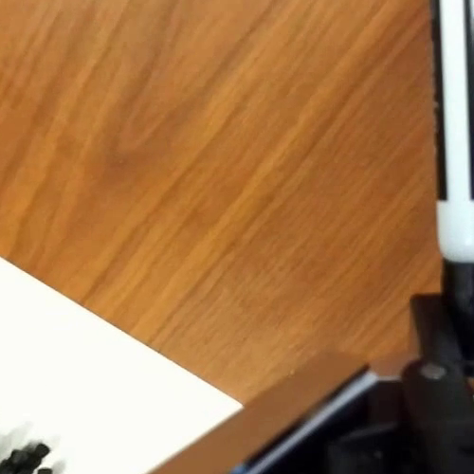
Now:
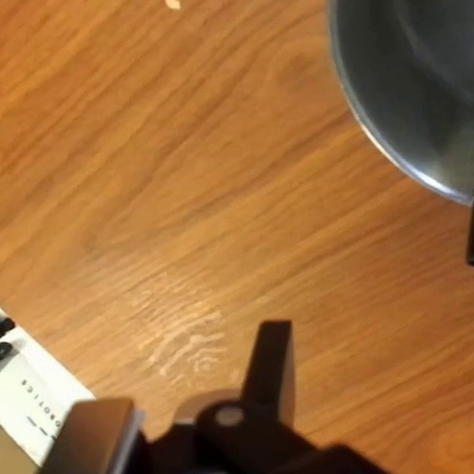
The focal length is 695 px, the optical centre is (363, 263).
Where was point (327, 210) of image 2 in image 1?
[358, 11]
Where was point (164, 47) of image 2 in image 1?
out of view
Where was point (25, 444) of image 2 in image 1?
out of view
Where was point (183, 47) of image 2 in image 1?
out of view
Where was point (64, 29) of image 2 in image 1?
out of view
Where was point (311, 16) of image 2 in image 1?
out of view
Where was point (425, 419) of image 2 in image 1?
out of view
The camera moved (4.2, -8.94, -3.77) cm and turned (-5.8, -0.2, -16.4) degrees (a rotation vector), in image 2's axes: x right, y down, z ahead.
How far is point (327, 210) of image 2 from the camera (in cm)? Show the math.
Same point in image 1: (358, 11)
Lens distortion: small
With the camera's turn undone = (358, 11) rotated by (5.8, 0.2, 16.4) degrees = (445, -61)
Shift in y = -61 - 210 = -271 px
Pixels from centre = -61 - 263 = -324 px
Depth = (focal length * move down - pixels from centre * move ahead) / shift = (695 * (-8.94) - (-324) * (-3.77)) / (-271) = (-6213.3 - 1221.48) / (-271) = -7434.78 / (-271) = 27.4 cm
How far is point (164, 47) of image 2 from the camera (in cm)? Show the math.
Same point in image 1: out of view, so can't triangulate
Estimated depth ≈ 25.6 cm
